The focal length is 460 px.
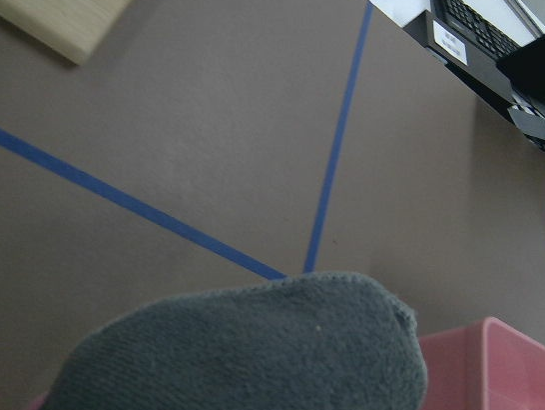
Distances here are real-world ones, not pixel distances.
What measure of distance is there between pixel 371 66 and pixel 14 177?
0.38m

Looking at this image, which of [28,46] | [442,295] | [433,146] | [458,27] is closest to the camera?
[28,46]

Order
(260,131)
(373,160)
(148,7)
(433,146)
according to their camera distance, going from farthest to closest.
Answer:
(433,146), (373,160), (260,131), (148,7)

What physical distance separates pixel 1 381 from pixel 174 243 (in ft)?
0.39

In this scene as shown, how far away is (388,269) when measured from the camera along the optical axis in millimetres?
448

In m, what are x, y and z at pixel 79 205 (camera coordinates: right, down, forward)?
(-0.110, 0.000, 0.262)

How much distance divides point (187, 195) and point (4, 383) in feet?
0.49

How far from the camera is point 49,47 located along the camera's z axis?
27.0cm

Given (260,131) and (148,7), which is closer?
(148,7)

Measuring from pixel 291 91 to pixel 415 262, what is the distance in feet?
0.73

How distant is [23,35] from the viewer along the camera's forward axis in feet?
0.86

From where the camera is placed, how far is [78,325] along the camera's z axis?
0.25 meters

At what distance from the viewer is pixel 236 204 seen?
338mm

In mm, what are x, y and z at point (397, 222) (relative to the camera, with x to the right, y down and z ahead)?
(129, 18, 476)

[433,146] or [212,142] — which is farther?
[433,146]

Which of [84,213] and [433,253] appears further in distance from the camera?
[433,253]

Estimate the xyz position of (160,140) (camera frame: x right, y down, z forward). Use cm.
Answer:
(-7.5, -4.3, 30.7)

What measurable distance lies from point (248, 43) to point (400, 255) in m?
0.25

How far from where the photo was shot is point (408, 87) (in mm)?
552

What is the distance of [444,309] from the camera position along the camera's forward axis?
504mm

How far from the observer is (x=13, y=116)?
0.817 feet

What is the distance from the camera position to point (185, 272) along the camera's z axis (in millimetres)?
299

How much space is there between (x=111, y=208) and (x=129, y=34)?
12.1 cm
